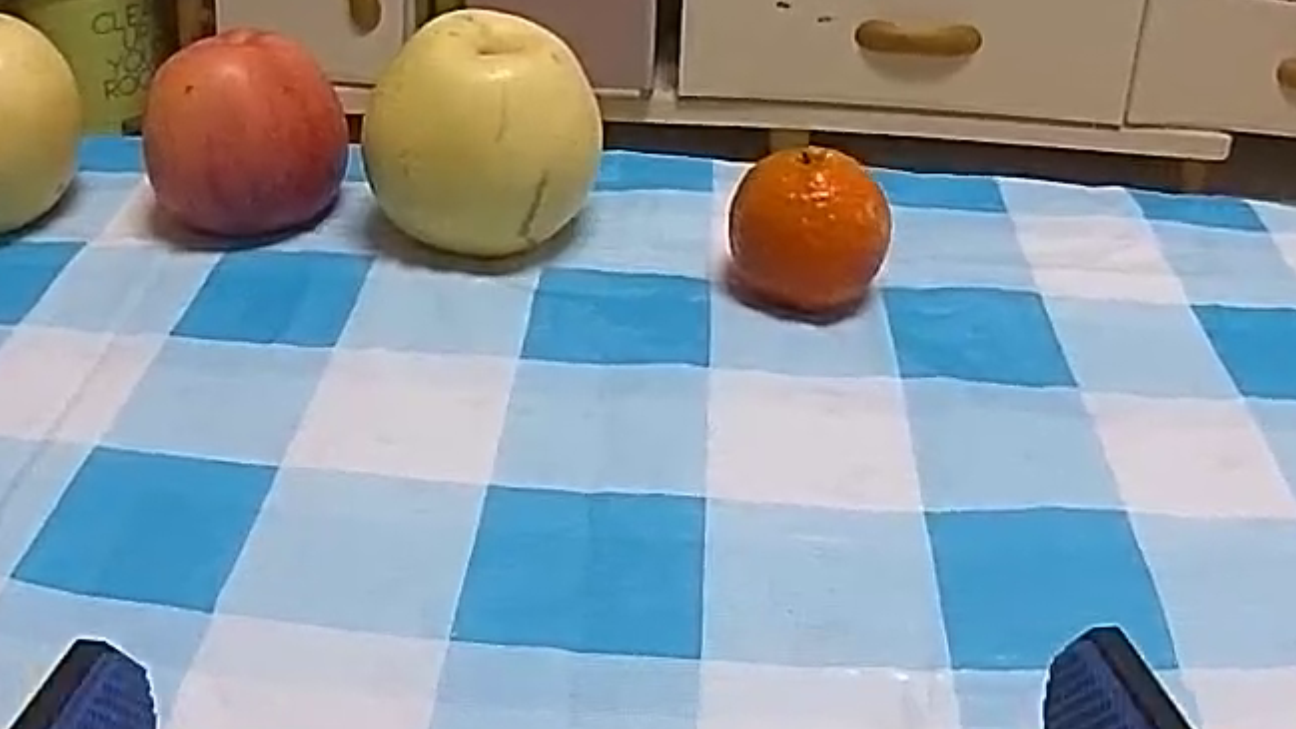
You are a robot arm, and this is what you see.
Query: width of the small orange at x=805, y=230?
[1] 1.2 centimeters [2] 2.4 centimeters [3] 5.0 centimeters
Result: [3]
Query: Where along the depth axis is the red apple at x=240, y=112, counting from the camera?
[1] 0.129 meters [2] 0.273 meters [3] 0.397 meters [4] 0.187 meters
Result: [3]
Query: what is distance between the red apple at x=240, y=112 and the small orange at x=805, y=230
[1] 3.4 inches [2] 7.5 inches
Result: [2]
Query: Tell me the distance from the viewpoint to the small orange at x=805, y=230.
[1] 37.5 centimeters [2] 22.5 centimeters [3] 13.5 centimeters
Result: [1]
